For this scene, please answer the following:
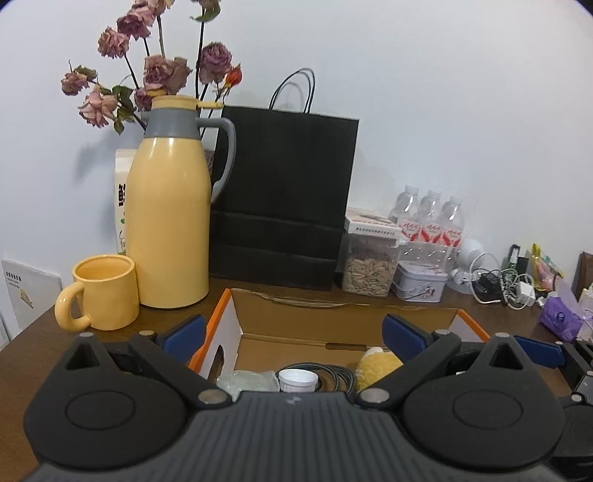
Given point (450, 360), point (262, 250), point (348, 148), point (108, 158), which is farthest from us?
point (108, 158)

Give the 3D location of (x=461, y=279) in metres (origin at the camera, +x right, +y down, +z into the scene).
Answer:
(0.424, 0.080, 0.608)

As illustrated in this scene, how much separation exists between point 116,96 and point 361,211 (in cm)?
53.3

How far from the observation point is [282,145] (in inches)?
18.39

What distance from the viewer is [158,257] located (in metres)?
0.356

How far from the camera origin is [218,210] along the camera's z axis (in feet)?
1.631

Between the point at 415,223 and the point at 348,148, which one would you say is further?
the point at 415,223

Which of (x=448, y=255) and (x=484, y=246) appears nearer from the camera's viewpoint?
(x=448, y=255)

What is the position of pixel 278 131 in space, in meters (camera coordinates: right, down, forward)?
(-0.028, -0.207, 0.461)

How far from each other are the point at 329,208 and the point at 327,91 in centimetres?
27.1

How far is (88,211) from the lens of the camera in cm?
59.5

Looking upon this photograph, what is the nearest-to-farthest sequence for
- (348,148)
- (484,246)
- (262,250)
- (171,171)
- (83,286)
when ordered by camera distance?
(83,286) < (171,171) < (348,148) < (262,250) < (484,246)

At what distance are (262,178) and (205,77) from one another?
208 mm

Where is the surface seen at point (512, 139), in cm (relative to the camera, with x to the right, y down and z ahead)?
(60.2, -29.9, 54.5)

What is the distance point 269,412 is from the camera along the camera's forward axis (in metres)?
0.054

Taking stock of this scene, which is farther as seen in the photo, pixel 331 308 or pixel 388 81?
pixel 388 81

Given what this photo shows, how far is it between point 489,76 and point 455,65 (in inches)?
4.63

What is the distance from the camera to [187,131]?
34.7cm

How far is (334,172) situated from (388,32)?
40.4 centimetres

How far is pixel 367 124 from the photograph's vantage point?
552mm

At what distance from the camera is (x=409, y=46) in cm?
48.6

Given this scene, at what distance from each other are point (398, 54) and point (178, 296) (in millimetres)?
677

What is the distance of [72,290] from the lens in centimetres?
25.3
